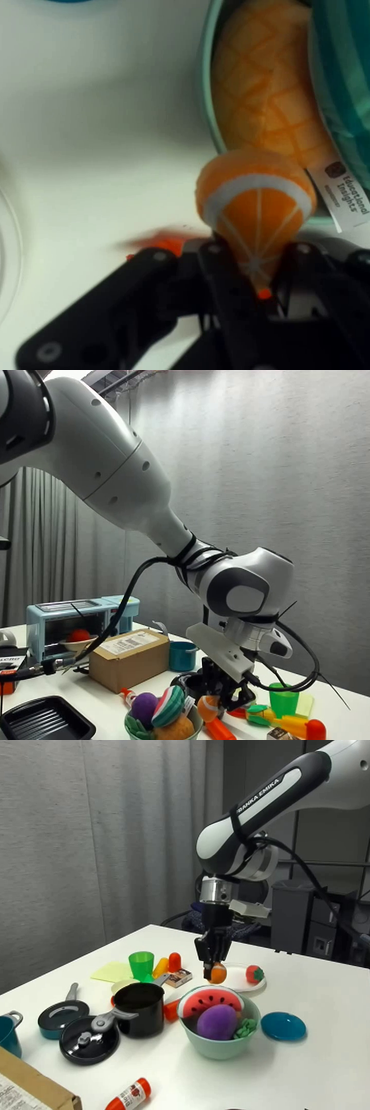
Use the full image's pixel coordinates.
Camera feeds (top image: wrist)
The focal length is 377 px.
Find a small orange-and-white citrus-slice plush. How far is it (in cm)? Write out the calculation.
Pixel: (256, 201)
Edges: (222, 237), (306, 174)
Apparent span = √((306 − 222)² + (237 − 174)²) = 105 px
True span ≈ 4.0 cm
Depth = focal length × true span / apparent span = 377 × 4.0 / 105 = 14.4 cm
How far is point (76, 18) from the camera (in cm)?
22.6
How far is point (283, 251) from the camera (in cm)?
13.7
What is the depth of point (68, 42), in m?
0.228
